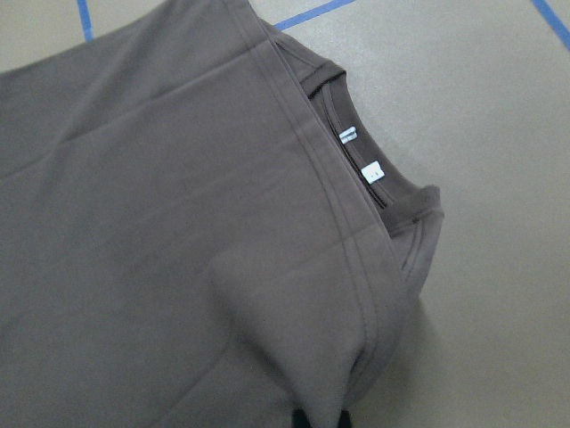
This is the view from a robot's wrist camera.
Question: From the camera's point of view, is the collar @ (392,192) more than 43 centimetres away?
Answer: no

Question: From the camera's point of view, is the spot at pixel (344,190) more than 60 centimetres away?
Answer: no

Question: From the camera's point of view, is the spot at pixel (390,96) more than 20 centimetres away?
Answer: yes

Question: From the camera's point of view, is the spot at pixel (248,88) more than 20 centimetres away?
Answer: yes

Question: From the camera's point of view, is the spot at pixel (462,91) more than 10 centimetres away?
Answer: yes

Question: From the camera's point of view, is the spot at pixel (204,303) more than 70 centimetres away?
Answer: no

